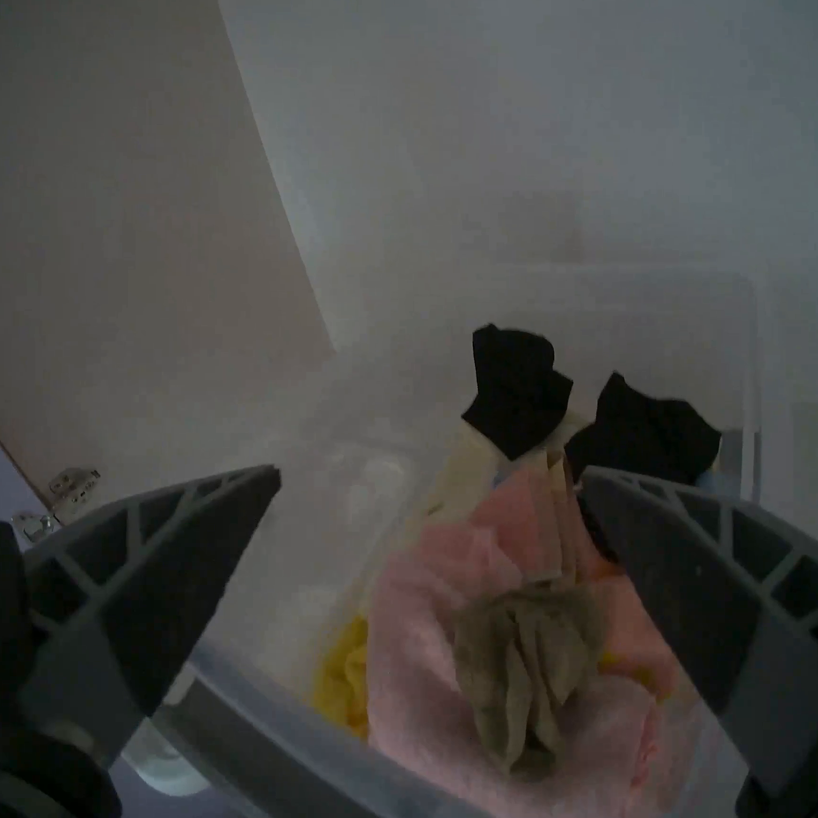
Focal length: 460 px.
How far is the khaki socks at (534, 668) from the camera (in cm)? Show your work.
Physical size ~ 9.5 cm
Opposite edges: (518, 588), (553, 763)
Apparent size = sqrt((553 - 518)**2 + (763 - 588)**2) = 178 px
Distance from the camera = focal length * physical size / apparent size = 460 * 9.5 / 178 = 24.6 cm
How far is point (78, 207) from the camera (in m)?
0.490
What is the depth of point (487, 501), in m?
0.383
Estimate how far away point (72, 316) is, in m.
0.499
